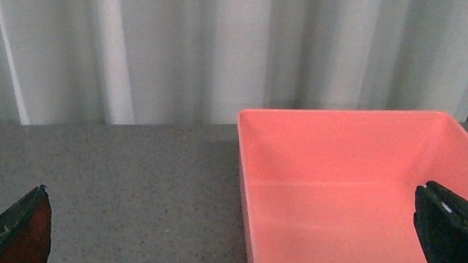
**From the gripper's perspective, how far above or below its aim is the bin at (x=351, y=237)? Answer in a sentence.**
To bring the jaws onto the bin at (x=351, y=237) vertically in the wrist view, the gripper should travel 11.7 inches down.

**The bin at (x=351, y=237) left of the gripper? Reply YES or NO.**
NO

**Let me know the depth of the bin at (x=351, y=237). Answer in a sentence.**
Looking through the camera, the bin at (x=351, y=237) is about 18.6 inches away.

